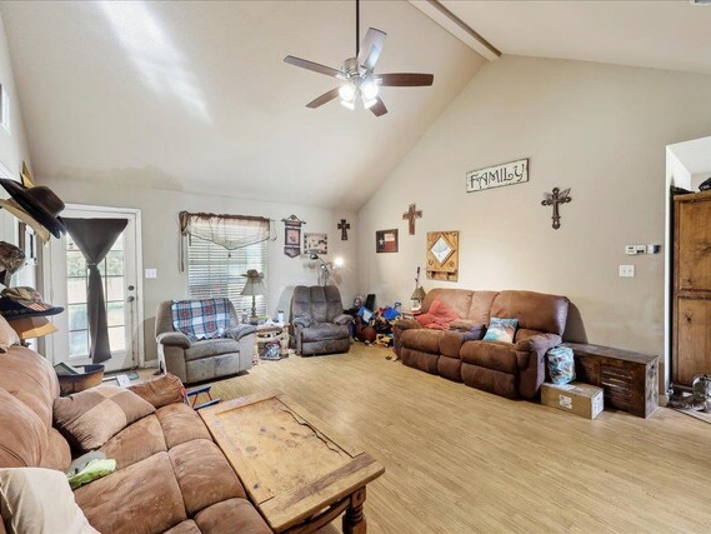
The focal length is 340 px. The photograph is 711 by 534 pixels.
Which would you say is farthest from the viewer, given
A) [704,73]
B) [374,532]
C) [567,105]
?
[567,105]

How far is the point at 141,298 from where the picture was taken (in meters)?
4.51

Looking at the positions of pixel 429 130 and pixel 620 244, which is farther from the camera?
pixel 429 130

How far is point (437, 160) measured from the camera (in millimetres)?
5117

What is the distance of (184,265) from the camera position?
4.84 meters

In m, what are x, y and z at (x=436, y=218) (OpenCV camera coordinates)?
(1.25, -0.75, 5.15)

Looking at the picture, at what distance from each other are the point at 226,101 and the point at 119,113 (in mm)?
1057

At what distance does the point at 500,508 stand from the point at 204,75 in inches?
168

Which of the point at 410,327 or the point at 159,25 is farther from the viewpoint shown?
the point at 410,327

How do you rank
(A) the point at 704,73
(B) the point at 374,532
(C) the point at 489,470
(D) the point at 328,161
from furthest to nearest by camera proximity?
(D) the point at 328,161
(A) the point at 704,73
(C) the point at 489,470
(B) the point at 374,532

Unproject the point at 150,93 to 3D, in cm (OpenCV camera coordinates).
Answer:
(-203, -173, 342)

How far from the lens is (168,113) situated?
368 cm

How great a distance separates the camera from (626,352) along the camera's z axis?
323 centimetres

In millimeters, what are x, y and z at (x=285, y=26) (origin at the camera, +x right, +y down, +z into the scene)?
(-643, -2223, 3151)

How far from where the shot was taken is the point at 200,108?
3722mm

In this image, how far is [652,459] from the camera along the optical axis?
2.29m

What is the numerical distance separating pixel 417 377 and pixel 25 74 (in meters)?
4.76

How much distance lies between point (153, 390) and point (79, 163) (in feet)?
10.2

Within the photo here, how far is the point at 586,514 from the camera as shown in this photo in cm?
183

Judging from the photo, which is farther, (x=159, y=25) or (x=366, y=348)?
(x=366, y=348)

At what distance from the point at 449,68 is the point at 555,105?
1.37 m

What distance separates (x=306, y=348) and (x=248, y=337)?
96 cm

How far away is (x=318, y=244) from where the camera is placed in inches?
243
